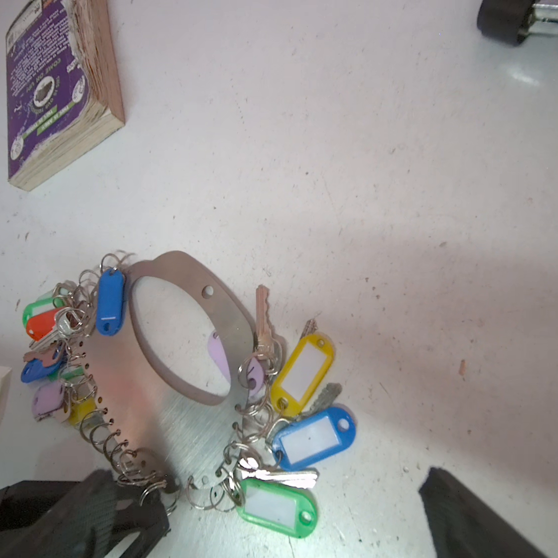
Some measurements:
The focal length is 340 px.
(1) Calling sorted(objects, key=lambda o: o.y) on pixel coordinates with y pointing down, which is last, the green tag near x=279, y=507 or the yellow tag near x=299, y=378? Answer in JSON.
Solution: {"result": "the green tag"}
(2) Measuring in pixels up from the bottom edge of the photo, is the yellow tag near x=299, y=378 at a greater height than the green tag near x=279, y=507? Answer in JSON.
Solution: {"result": "yes"}
